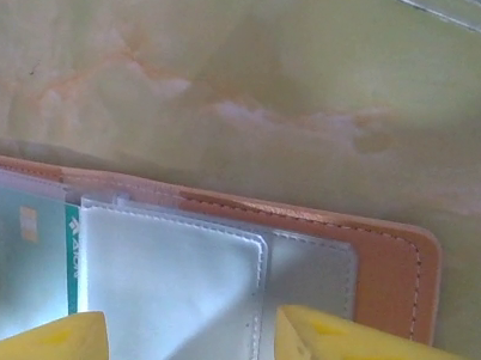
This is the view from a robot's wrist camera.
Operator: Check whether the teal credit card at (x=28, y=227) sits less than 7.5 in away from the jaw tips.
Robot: yes
